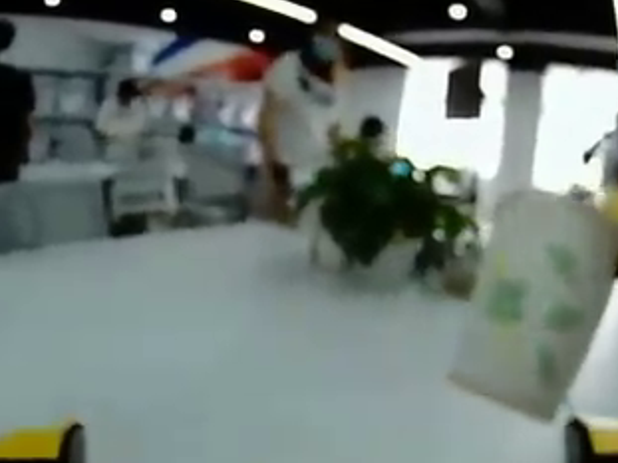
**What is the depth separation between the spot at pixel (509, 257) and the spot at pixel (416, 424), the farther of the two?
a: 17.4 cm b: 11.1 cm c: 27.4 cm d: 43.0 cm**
c

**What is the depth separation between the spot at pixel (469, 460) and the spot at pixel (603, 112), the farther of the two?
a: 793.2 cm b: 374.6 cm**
b

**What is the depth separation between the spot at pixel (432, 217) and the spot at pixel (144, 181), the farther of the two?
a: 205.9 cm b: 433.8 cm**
a

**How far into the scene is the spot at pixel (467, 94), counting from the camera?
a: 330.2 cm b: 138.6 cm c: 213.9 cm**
c

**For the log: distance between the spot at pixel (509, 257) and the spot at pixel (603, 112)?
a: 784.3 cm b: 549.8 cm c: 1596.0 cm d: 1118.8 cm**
b

